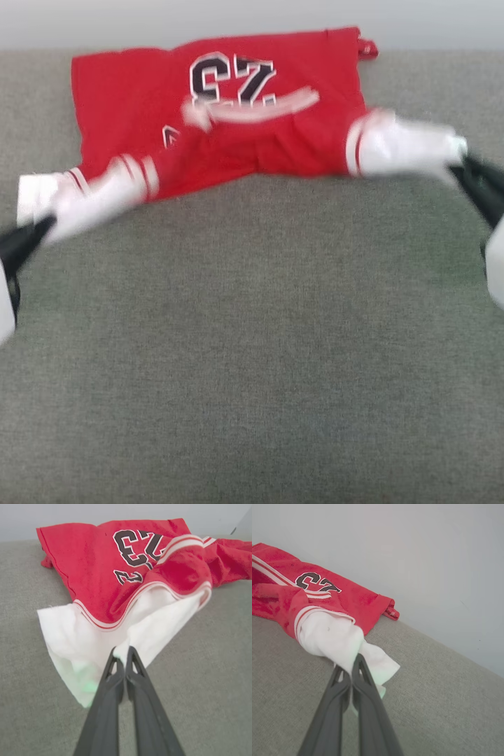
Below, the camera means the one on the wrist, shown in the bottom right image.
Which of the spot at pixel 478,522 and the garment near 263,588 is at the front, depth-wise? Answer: The garment near 263,588 is nearer.
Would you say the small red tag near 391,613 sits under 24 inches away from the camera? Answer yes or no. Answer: Yes
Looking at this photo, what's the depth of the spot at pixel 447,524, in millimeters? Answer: I'd estimate 350 millimeters.
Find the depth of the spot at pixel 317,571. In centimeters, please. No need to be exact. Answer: I'd say 37 centimeters.
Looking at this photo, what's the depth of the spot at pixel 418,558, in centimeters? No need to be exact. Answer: About 41 centimeters from the camera.
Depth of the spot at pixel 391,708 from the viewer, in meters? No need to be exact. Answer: The spot at pixel 391,708 sits about 0.22 meters away.
